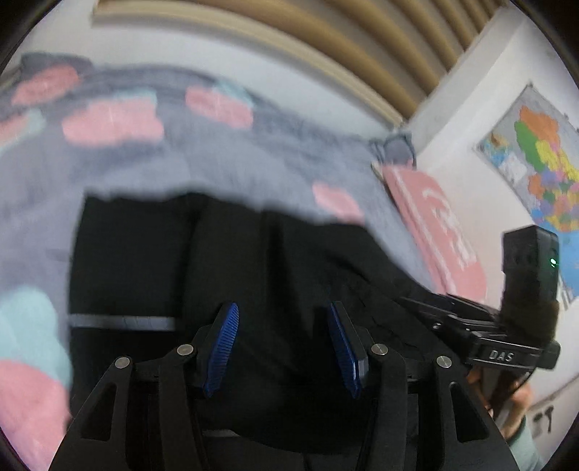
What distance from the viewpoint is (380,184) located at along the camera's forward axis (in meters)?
0.804

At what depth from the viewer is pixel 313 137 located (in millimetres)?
708

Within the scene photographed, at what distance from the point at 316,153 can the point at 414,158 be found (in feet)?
1.830

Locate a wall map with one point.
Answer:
[542,163]

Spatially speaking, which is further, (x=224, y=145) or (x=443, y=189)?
(x=443, y=189)

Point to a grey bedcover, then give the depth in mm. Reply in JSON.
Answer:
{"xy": [253, 155], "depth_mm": 474}

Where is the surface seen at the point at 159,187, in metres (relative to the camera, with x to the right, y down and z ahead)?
(-0.185, -0.088, 0.285)

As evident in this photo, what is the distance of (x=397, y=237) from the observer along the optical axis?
0.630 meters

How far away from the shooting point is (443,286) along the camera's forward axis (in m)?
0.581

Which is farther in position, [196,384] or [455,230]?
[455,230]

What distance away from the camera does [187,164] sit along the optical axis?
35.1cm

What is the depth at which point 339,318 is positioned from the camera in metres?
0.100

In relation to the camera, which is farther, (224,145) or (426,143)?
(426,143)

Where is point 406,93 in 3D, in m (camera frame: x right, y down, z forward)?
(0.549, -0.697, 0.722)

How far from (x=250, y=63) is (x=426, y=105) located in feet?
2.790

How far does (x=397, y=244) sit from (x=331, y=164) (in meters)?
0.321

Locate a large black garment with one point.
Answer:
[144,261]

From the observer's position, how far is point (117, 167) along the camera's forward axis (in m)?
0.259

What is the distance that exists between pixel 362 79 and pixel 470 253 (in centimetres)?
79.5

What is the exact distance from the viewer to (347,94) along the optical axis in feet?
2.397

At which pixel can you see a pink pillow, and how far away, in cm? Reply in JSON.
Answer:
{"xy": [434, 224], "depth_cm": 67.3}
